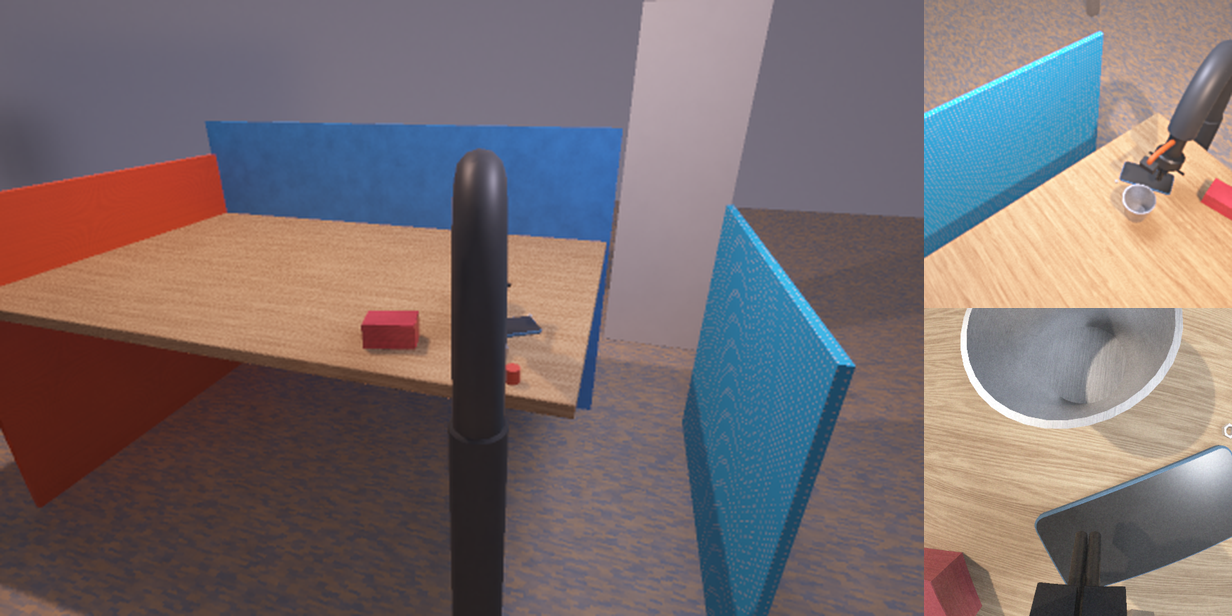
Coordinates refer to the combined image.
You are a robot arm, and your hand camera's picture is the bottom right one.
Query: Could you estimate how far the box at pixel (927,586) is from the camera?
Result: Maybe 148 mm.
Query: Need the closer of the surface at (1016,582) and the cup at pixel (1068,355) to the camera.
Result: That's the cup at pixel (1068,355).
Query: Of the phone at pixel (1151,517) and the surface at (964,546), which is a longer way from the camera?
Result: Farther: the surface at (964,546)
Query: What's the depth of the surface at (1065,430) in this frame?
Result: Close to 167 mm.
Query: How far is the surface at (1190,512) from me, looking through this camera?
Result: 156 mm or so.
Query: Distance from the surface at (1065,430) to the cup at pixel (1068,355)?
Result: About 54 mm apart.
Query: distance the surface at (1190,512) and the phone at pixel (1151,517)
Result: I'd say 30 mm.
